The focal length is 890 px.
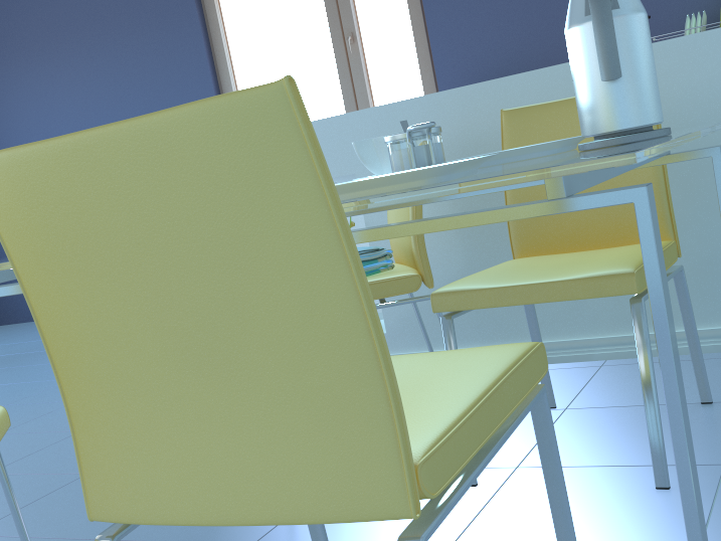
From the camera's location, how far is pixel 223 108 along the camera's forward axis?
2.20ft

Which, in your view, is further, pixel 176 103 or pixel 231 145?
pixel 176 103

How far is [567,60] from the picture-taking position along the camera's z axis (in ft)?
14.7

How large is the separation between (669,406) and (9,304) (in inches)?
257

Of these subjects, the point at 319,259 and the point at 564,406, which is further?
the point at 564,406

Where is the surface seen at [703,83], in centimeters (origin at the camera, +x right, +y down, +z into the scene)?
(84, -46, 216)

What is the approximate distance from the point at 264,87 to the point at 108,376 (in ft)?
1.08

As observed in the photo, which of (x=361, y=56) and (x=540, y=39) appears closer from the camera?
(x=540, y=39)

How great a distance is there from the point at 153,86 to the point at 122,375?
520 cm

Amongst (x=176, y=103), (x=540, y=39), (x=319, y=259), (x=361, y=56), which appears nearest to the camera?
(x=319, y=259)

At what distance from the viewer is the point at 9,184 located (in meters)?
0.78

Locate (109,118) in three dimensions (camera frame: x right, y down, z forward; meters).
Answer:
(-1.66, -1.01, 5.96)

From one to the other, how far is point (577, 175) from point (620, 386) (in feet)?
4.16

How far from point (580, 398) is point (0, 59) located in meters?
5.50

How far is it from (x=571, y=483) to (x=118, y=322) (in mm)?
1055

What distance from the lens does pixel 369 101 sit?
5.09 m

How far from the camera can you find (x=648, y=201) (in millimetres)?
890

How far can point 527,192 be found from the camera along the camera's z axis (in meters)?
1.93

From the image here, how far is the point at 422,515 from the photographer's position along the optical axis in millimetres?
783

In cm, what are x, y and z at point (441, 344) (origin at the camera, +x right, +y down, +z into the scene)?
(24, 22, 263)

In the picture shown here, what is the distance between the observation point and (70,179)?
2.45ft

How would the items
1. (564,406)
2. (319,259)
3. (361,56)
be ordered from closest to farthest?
(319,259) → (564,406) → (361,56)

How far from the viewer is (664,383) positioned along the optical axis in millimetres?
917
